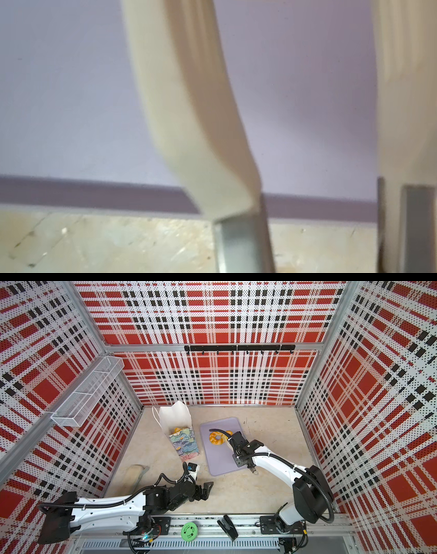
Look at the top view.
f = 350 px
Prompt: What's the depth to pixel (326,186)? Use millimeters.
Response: About 183 millimeters.

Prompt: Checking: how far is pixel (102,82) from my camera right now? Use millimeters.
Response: About 184 millimeters.

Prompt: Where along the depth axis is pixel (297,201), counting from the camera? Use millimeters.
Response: About 187 millimeters.

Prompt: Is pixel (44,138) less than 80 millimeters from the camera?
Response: No.

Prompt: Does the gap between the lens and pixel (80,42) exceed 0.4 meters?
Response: No.

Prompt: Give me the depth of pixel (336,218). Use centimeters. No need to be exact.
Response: About 18 centimeters.

